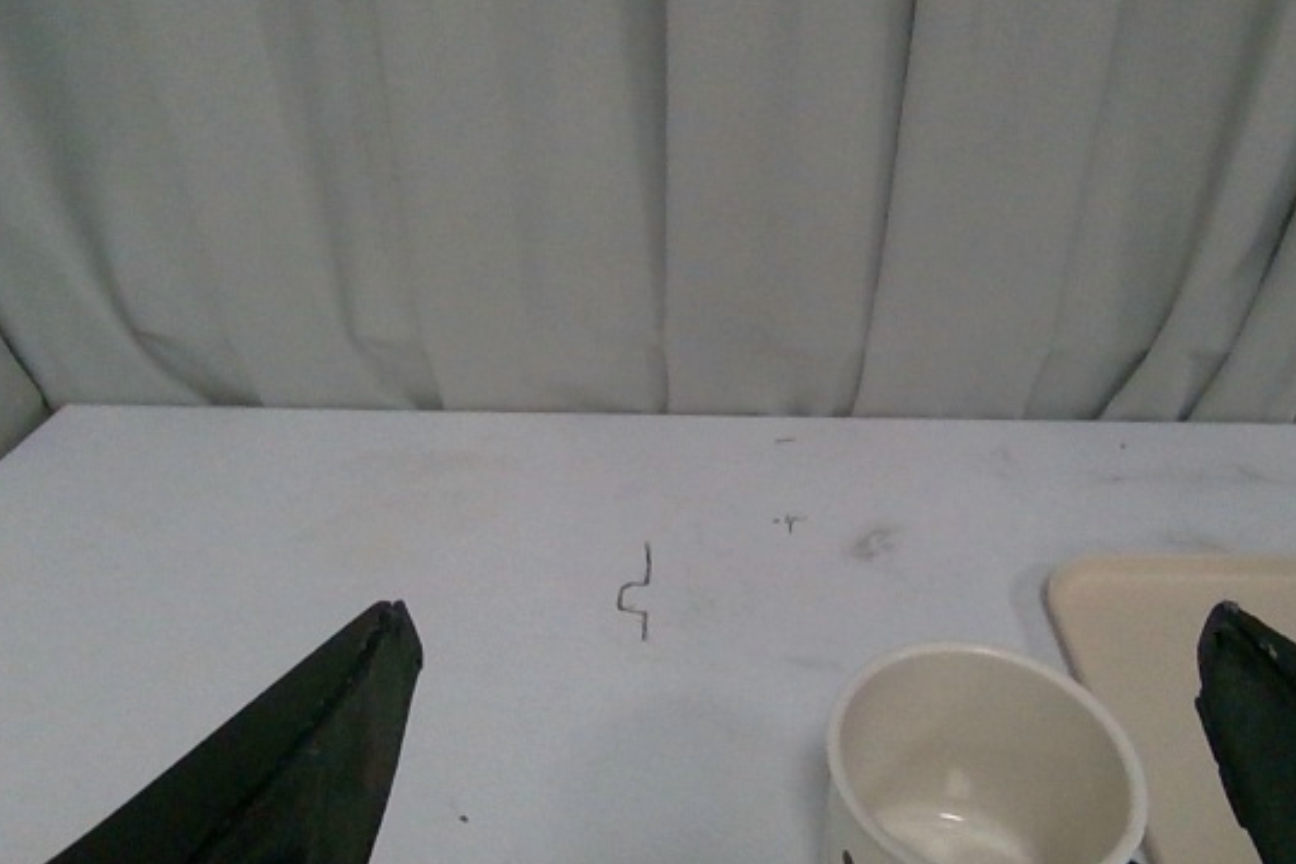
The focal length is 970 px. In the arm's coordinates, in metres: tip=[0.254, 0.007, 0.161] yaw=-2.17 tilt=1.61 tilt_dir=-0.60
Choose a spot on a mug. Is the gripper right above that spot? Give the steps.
Mug: pixel (976, 802)
Where the gripper would land: below the picture
Offset right in the picture ≈ 0.105 m
Offset up in the picture ≈ 0.176 m
Picture right, in the arm's axes = (cos(yaw), sin(yaw)) = (cos(-2.17), sin(-2.17)) = (-0.564, -0.826)
Picture up, in the arm's axes = (-sin(yaw), cos(yaw)) = (0.826, -0.564)
Move = offset right × picture right + offset up × picture up = 0.105 × (-0.564, -0.826) + 0.176 × (0.826, -0.564) = (0.086, -0.186) m
New position = tip + move = (0.254, 0.007) + (0.086, -0.186) = (0.340, -0.179) m
Length of the move = √(0.086² + (-0.186)²) = 0.205 m
Lined up (within 0.02 m)? 0.205 ≥ 0.02, so no
